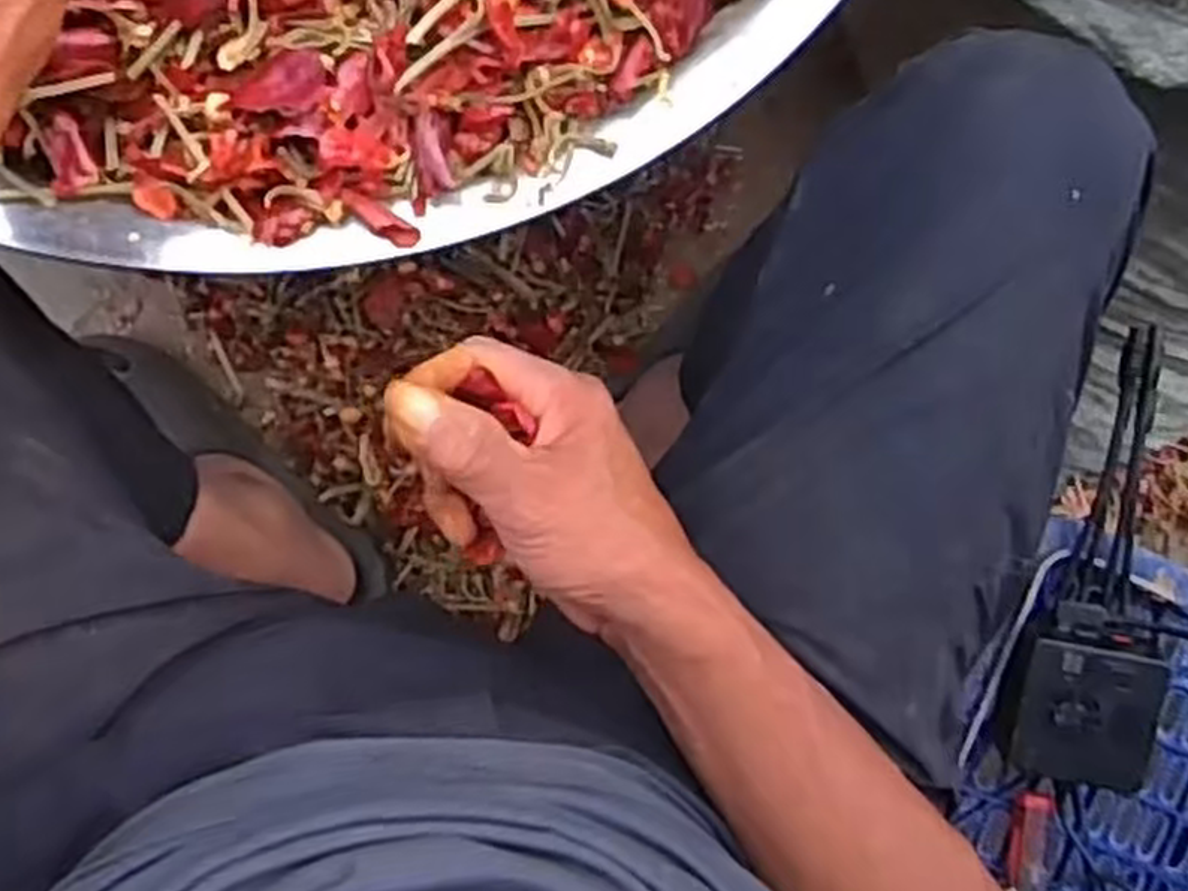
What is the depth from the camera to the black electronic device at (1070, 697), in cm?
61.8
